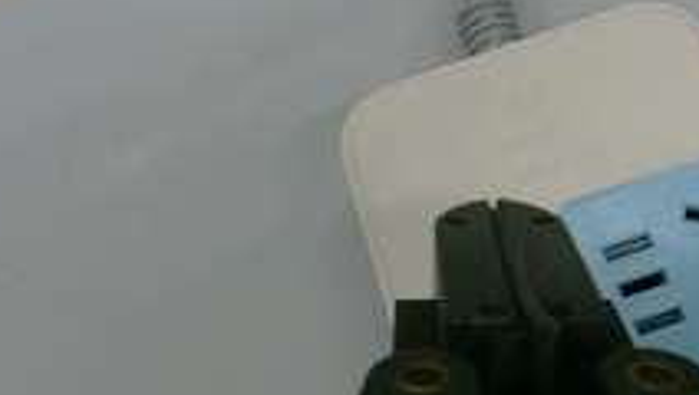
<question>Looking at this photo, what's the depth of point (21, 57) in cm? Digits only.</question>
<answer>19.3</answer>
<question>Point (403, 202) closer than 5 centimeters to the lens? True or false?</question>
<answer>False</answer>
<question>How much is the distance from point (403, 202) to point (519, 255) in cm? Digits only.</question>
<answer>4.1</answer>
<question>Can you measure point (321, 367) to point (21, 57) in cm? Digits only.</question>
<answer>11.4</answer>
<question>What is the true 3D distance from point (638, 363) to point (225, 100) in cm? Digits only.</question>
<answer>12.7</answer>
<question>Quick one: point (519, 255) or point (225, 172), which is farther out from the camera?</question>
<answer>point (225, 172)</answer>
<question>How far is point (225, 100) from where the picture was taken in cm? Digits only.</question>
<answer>17.5</answer>
